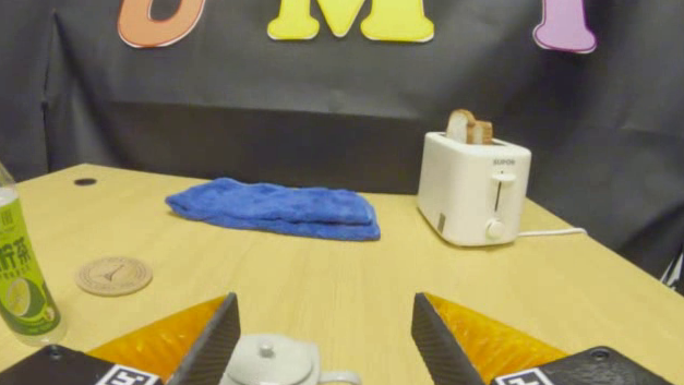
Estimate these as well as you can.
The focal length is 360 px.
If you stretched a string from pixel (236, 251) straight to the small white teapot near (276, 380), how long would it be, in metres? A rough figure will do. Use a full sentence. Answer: The segment joining pixel (236, 251) and the small white teapot near (276, 380) has a length of 0.31 m.
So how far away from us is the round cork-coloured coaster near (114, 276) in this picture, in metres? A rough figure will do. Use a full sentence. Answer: Seen from the camera, the round cork-coloured coaster near (114, 276) lies at a depth of 0.33 m.
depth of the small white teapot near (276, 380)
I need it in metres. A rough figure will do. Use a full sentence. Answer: In camera coordinates, the small white teapot near (276, 380) has a depth of 0.17 m.
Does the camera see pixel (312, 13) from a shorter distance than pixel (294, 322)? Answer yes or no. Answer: no
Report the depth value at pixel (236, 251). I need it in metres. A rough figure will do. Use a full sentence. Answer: Pixel (236, 251) lies at roughly 0.45 m from the camera.
